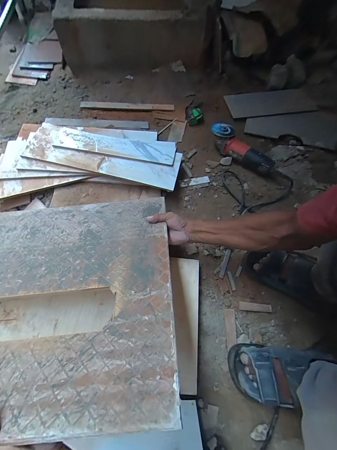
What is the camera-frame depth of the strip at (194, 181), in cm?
73.1
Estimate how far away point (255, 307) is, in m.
0.548
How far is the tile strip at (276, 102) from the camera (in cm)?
94.2
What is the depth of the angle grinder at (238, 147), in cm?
77.0
